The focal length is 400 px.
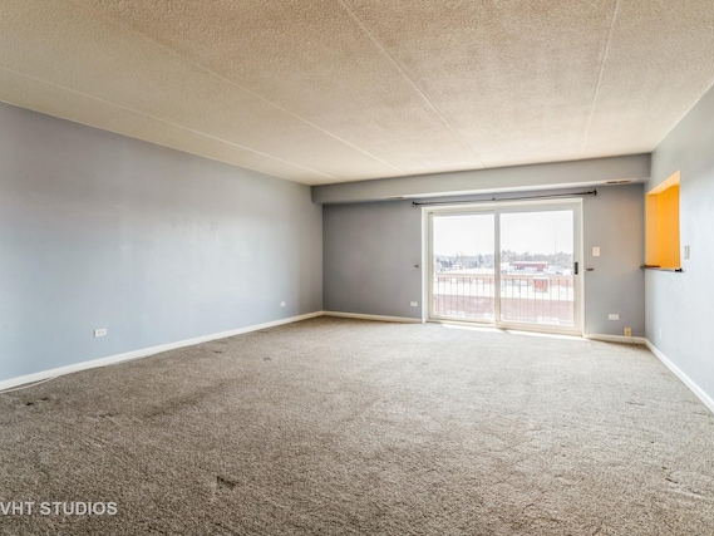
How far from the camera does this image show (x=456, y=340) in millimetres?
5586

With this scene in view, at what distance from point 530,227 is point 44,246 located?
6380 mm

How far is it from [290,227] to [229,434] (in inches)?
188

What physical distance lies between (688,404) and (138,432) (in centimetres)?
411

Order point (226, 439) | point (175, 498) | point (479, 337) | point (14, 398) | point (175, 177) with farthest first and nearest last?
1. point (479, 337)
2. point (175, 177)
3. point (14, 398)
4. point (226, 439)
5. point (175, 498)

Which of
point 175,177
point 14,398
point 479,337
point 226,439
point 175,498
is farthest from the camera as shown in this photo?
point 479,337

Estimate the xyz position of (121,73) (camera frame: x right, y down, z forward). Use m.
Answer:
(-1.72, -1.42, 2.81)

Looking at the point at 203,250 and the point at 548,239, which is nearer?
the point at 203,250

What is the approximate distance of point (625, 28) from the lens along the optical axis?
233 centimetres

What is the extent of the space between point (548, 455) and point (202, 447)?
6.85ft

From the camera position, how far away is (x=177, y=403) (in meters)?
3.10

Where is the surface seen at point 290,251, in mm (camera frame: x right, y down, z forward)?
(-1193, -291, 6993)

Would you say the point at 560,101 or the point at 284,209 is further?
the point at 284,209

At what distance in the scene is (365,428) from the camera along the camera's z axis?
2.70 m

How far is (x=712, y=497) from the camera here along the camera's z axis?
201 cm

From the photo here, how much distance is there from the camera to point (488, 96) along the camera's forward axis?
10.8 ft

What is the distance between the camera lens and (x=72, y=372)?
12.5 feet

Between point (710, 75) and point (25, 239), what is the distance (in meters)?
5.69

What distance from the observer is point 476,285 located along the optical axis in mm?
6922

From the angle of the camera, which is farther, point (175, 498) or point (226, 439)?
point (226, 439)

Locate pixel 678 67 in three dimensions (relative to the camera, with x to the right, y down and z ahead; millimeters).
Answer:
(2202, -1380, 2815)

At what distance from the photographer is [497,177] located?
6.02 metres

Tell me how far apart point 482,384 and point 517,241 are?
3510 millimetres
